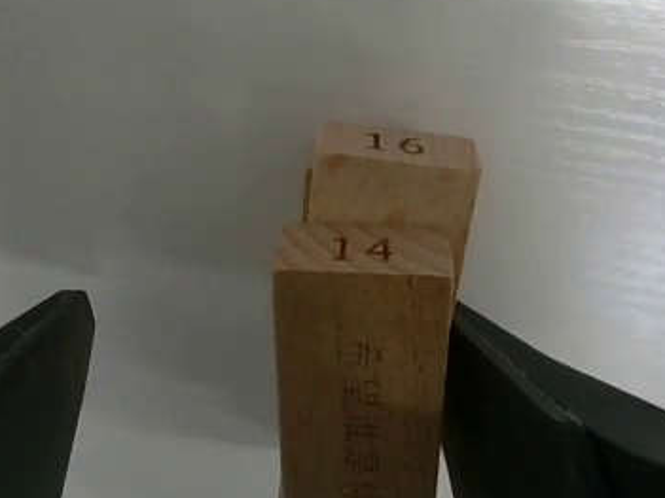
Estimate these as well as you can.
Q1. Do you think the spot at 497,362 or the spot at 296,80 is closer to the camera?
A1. The spot at 497,362

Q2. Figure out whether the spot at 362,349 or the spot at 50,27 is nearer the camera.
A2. The spot at 362,349

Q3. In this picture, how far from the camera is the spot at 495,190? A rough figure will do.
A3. Around 14 cm

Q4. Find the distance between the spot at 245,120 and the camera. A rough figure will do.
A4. Around 14 cm

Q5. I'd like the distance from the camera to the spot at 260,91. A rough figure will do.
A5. Around 13 cm

